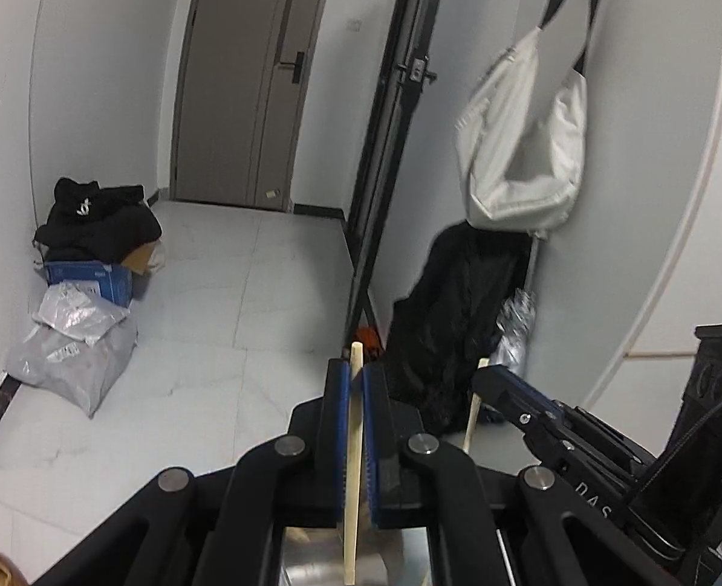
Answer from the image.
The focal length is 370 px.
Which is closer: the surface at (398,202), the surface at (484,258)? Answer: surface at (484,258)
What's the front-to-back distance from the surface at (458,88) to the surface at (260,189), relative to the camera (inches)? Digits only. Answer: 62.1
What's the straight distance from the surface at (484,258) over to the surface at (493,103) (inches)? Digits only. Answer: 9.2
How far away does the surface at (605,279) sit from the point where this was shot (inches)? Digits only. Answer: 16.7
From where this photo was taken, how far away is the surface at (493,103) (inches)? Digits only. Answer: 17.6
